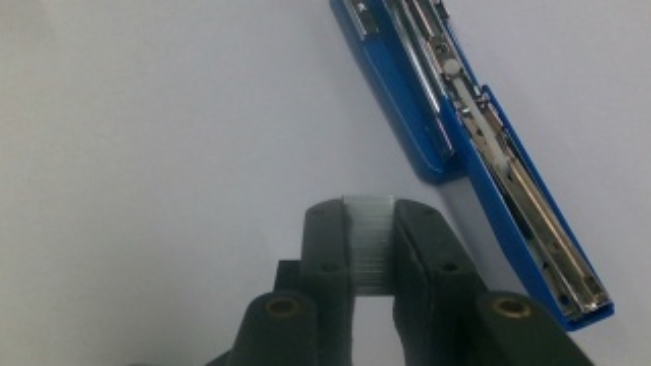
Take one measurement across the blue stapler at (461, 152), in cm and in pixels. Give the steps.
Real size ~ 4.7 cm
Opposite edges: (420, 176), (511, 125)
Apparent size = sqrt((511 - 420)**2 + (176 - 125)**2) = 104 px
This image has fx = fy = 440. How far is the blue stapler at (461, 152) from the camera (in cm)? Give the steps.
Distance from the camera = focal length * real size / apparent size = 440 * 4.7 / 104 = 19.9 cm
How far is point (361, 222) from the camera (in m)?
0.108
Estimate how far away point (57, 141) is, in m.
0.207
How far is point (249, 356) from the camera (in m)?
0.060
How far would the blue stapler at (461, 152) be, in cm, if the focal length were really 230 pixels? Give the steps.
Distance from the camera = focal length * real size / apparent size = 230 * 4.7 / 104 = 10.4 cm
